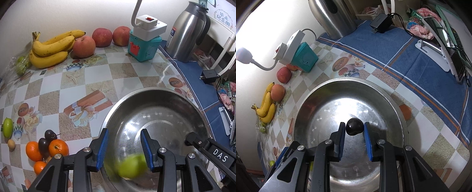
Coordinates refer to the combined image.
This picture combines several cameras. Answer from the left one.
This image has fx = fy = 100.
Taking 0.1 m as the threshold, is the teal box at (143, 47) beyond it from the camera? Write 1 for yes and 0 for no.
1

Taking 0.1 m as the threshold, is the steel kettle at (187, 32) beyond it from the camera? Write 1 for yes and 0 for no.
1

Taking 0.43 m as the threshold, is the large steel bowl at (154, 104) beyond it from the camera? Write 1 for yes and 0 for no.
0

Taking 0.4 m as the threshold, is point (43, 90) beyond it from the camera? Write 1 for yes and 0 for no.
0

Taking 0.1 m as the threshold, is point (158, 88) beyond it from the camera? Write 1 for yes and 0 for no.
1

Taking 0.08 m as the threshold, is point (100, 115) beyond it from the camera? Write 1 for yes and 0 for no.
1

